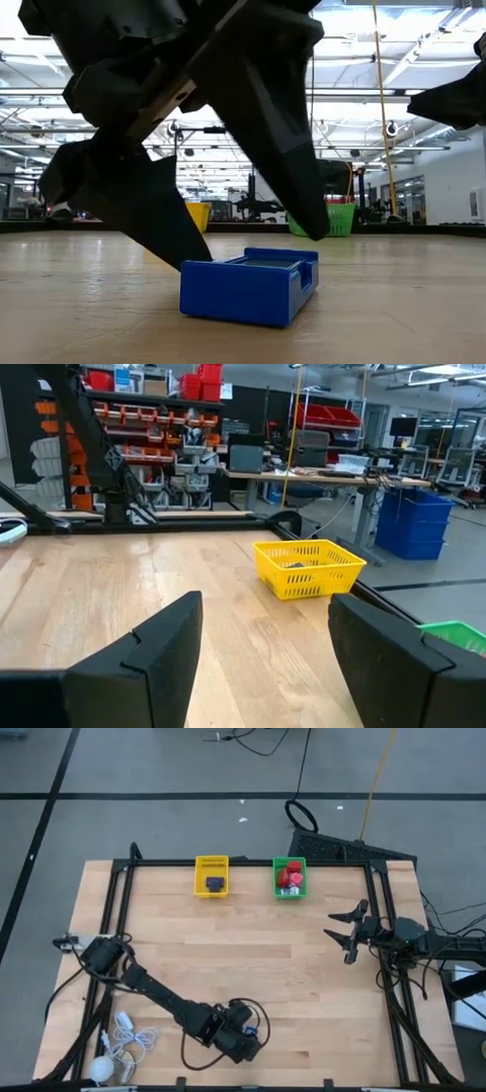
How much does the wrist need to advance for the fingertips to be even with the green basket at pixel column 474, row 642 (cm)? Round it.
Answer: 18 centimetres.
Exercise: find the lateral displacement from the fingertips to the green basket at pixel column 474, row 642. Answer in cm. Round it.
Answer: 24 centimetres to the right.
